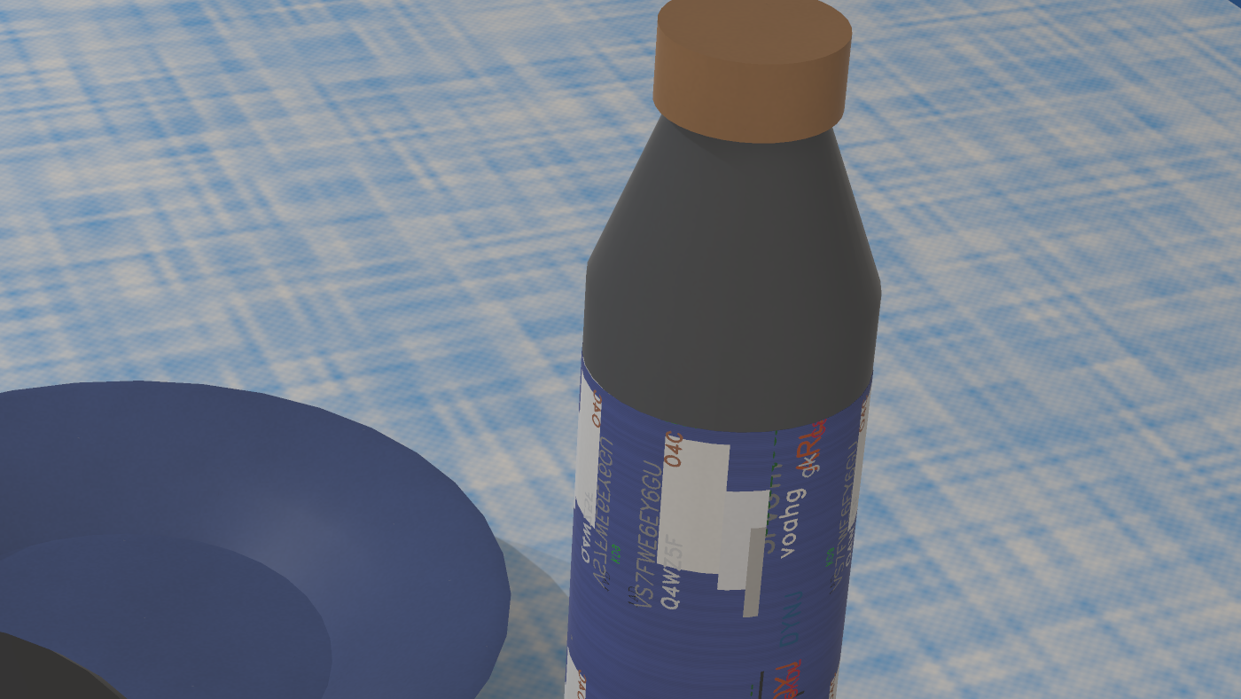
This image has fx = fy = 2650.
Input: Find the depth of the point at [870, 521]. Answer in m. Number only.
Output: 0.553
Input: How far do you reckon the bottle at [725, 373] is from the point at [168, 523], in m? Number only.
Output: 0.163
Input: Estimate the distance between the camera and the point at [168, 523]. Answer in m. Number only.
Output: 0.530
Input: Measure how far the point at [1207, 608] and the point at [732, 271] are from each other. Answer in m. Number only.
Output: 0.173
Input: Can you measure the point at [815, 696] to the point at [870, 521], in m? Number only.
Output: 0.104
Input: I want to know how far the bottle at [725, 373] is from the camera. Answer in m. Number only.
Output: 0.411
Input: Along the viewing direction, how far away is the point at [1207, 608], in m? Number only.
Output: 0.532
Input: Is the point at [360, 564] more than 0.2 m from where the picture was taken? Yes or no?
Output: yes
